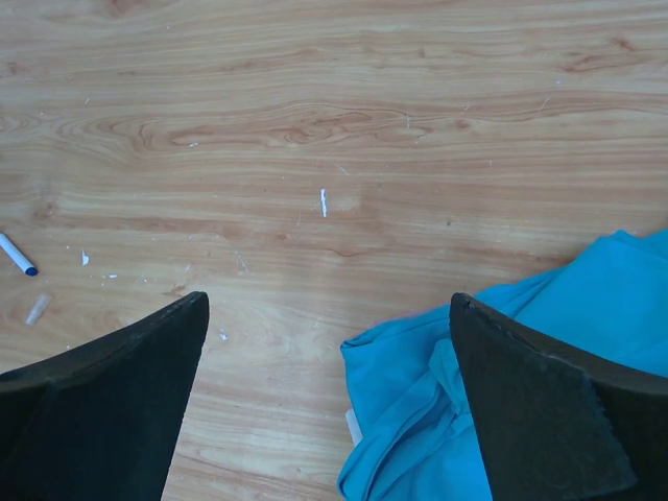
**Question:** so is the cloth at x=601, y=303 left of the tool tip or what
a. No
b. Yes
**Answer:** a. No

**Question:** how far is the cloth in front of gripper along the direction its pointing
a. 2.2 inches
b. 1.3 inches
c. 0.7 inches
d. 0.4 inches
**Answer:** a. 2.2 inches

